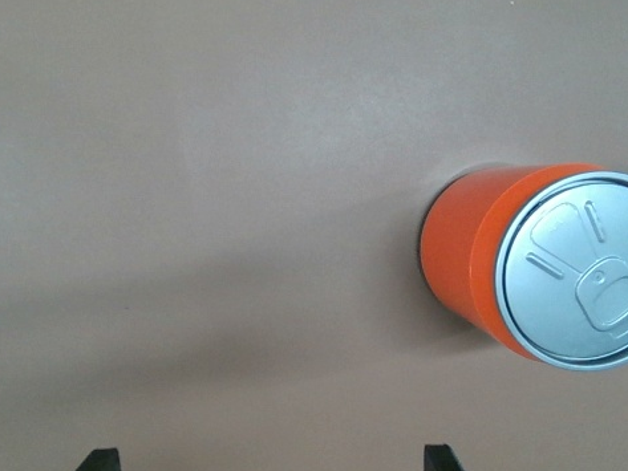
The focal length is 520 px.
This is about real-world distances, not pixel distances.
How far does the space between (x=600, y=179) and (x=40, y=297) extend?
1.961 ft

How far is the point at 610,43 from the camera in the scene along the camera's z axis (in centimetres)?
60.5

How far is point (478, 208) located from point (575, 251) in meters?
0.092

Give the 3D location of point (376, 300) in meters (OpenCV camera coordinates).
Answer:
(0.075, 0.080, 0.622)

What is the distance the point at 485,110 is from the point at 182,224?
376 millimetres

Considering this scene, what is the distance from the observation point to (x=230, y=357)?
619 millimetres

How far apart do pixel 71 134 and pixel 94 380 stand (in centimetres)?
29.3

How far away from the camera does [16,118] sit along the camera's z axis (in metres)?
0.580

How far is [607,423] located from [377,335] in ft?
1.075

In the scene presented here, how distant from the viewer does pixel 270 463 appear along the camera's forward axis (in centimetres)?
63.6

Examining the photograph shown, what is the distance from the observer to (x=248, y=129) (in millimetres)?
594

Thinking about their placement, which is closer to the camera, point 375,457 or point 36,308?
point 36,308

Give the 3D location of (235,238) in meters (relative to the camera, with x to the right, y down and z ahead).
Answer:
(-0.092, 0.004, 0.605)

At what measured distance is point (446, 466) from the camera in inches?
5.35

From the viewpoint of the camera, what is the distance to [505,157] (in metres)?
0.612

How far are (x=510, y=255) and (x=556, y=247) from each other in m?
0.038

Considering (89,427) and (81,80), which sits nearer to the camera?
(81,80)

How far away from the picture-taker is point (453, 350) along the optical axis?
63.3 centimetres

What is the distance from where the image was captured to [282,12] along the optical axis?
1.915 ft

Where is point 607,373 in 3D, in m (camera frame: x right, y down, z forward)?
(0.374, 0.176, 0.645)
